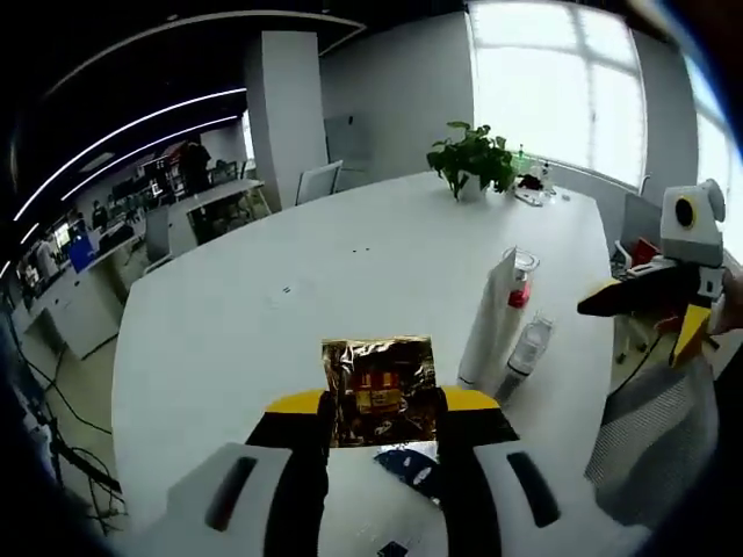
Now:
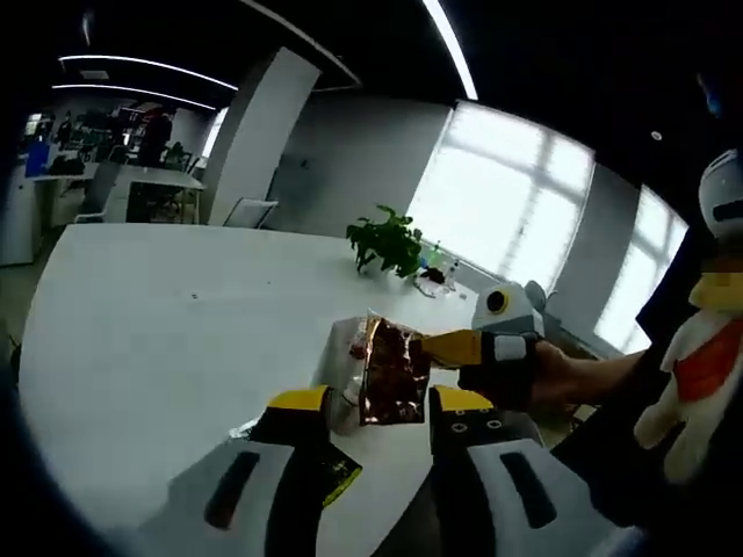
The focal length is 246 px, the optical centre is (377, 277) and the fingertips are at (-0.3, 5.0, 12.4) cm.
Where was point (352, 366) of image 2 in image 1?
[512, 318]
